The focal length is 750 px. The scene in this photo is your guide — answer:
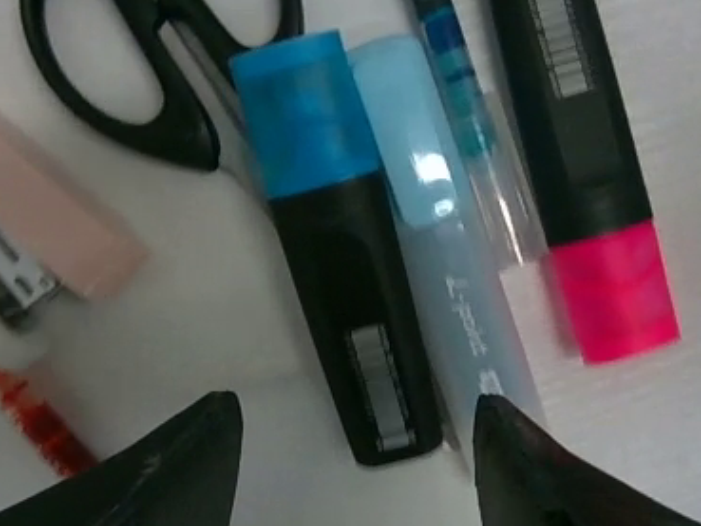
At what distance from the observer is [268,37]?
18.7cm

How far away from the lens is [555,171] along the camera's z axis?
0.593ft

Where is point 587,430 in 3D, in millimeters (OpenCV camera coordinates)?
(65, 46, 198)

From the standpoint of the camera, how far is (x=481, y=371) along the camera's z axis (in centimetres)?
18.3

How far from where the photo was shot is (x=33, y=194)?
166mm

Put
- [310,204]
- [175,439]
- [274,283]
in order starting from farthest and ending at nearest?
[274,283], [310,204], [175,439]

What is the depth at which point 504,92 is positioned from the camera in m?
0.19

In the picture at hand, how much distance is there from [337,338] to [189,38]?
3.13 inches

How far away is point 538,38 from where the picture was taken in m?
0.18

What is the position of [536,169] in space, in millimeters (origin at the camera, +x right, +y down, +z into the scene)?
(46, -23, 184)

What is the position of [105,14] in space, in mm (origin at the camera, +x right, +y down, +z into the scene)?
(-58, -59, 184)

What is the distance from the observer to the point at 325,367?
180mm

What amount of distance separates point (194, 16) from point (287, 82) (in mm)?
32

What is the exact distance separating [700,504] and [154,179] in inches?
6.80

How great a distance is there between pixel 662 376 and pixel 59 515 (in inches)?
6.48

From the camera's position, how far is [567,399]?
19.7cm

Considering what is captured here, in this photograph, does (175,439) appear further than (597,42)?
No

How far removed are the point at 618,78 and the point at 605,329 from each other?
0.211 feet

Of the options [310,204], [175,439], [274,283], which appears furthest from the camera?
[274,283]

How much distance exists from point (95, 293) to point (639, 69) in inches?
5.70

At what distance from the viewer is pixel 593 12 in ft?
0.59

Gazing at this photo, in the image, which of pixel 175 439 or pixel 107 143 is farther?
pixel 107 143

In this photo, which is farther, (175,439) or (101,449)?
(101,449)
